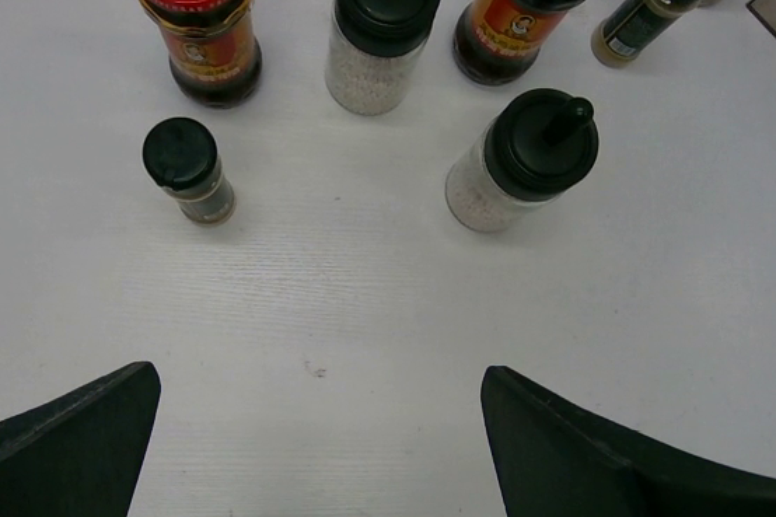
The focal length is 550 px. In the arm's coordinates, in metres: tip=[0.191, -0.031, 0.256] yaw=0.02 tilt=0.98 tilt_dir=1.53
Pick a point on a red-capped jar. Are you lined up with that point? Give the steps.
Red-capped jar: at (198, 4)
Where the gripper would land, going straight down: (301, 366)
Gap right in the image ≈ -0.058 m
Gap up in the image ≈ 0.182 m
Image right, in the arm's axes = (cos(yaw), sin(yaw)) = (cos(0.02), sin(0.02)) = (1.000, 0.020)
Image up, in the arm's axes = (-sin(yaw), cos(yaw)) = (-0.020, 1.000)
Move = gap right × image right + gap up × image up = -0.058 × (1.000, 0.020) + 0.182 × (-0.020, 1.000) = (-0.062, 0.181) m
Goal = tip + move = (0.191, -0.031) + (-0.062, 0.181) = (0.129, 0.150) m
Length of the move = √((-0.062)² + 0.181²) = 0.191 m
Lined up (within 0.02 m)? 0.191 ≥ 0.02, so no
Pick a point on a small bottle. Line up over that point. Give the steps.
Small bottle: at (537, 149)
Where the gripper would land, going straight down: (301, 366)
Gap right in the image ≈ 0.127 m
Gap up in the image ≈ 0.122 m
Image right, in the arm's axes = (cos(yaw), sin(yaw)) = (cos(0.02), sin(0.02)) = (1.000, 0.020)
Image up, in the arm's axes = (-sin(yaw), cos(yaw)) = (-0.020, 1.000)
Move = gap right × image right + gap up × image up = 0.127 × (1.000, 0.020) + 0.122 × (-0.020, 1.000) = (0.125, 0.125) m
Goal = tip + move = (0.191, -0.031) + (0.125, 0.125) = (0.316, 0.094) m
Length of the move = √(0.125² + 0.125²) = 0.177 m
Lined up already (within 0.02 m)? 0.177 ≥ 0.02, so no
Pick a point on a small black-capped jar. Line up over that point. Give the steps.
Small black-capped jar: at (182, 161)
Where the gripper would land, going straight down: (301, 366)
Gap right in the image ≈ -0.068 m
Gap up in the image ≈ 0.109 m
Image right, in the arm's axes = (cos(yaw), sin(yaw)) = (cos(0.02), sin(0.02)) = (1.000, 0.020)
Image up, in the arm's axes = (-sin(yaw), cos(yaw)) = (-0.020, 1.000)
Move = gap right × image right + gap up × image up = -0.068 × (1.000, 0.020) + 0.109 × (-0.020, 1.000) = (-0.070, 0.108) m
Goal = tip + move = (0.191, -0.031) + (-0.070, 0.108) = (0.121, 0.077) m
Length of the move = √((-0.070)² + 0.108²) = 0.129 m
Lined up already (within 0.02 m)? 0.129 ≥ 0.02, so no
